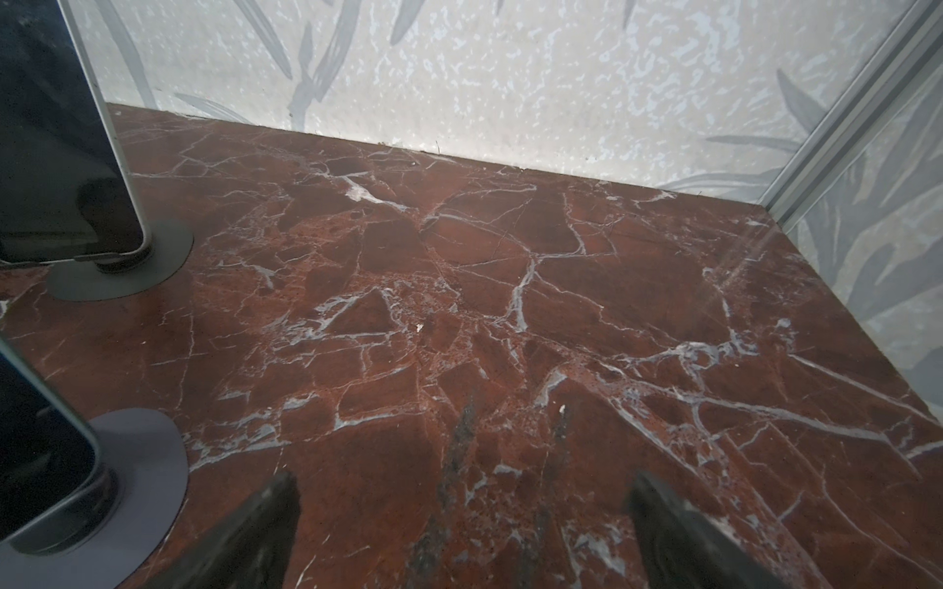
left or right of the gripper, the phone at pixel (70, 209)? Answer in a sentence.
The phone at pixel (70, 209) lies to the gripper's left.
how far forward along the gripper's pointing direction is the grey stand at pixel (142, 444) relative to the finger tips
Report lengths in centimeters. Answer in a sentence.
The approach-axis offset between the TCP and the grey stand at pixel (142, 444) is 5.6 cm.
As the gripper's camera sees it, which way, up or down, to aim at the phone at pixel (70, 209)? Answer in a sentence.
For the fingers to point right at the phone at pixel (70, 209), the wrist-cam view says move up.
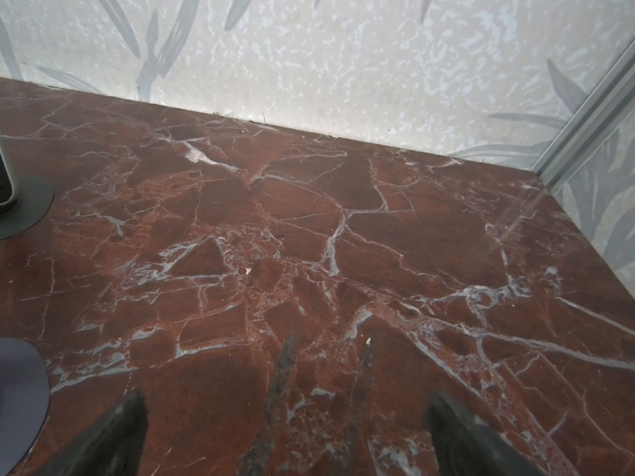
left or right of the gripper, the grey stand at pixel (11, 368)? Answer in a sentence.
The grey stand at pixel (11, 368) lies to the gripper's left.
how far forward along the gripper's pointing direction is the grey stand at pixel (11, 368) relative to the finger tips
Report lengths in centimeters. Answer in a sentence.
The approach-axis offset between the TCP and the grey stand at pixel (11, 368) is 5.5 cm.
